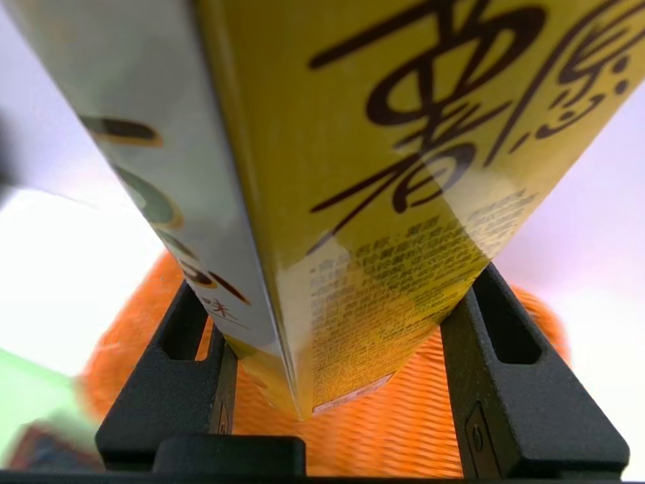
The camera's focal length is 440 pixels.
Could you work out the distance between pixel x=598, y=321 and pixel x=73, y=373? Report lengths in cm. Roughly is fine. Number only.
42
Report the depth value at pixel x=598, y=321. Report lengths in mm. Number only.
354
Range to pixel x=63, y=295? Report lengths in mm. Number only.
382
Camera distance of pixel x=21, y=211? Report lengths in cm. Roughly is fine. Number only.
44
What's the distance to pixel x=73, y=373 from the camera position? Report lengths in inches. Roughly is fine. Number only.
13
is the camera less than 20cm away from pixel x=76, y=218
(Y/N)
N
